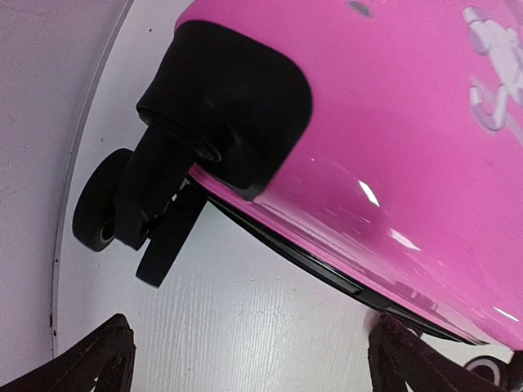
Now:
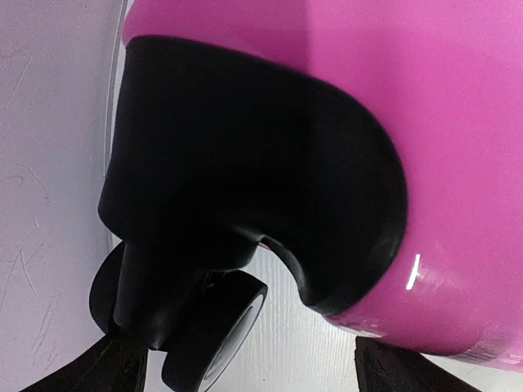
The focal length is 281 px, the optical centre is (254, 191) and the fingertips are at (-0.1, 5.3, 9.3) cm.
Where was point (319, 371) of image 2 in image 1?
[243, 364]
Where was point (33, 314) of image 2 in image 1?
out of view
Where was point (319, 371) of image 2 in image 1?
[243, 365]
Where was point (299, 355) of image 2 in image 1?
[225, 345]
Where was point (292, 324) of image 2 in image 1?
[220, 311]
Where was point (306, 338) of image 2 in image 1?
[233, 328]
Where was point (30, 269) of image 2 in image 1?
out of view
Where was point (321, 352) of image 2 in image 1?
[246, 344]
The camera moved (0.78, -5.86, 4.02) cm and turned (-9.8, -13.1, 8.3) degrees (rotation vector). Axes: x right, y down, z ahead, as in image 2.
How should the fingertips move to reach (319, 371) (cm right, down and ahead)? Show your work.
In image 1: (243, 364)
Lens distortion: too large to triangulate
Depth: about 27.5 cm
Right of the camera: about 7.5 cm
Down from the camera: about 21.0 cm
Offset = (right, down, depth) - fingertips = (7.5, 21.0, 27.5) - (-0.1, 5.3, 9.3) = (7.6, 15.7, 18.2) cm
Would closing now pinch that exact spot? no
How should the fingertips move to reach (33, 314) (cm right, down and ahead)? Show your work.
In image 1: out of view, so can't triangulate
Depth: about 17.4 cm
Right of the camera: about -19.3 cm
Down from the camera: about 10.7 cm
Offset = (right, down, depth) - fingertips = (-19.3, 10.7, 17.4) - (-0.1, 5.3, 9.3) = (-19.2, 5.4, 8.1) cm
Would closing now pinch that exact spot? no
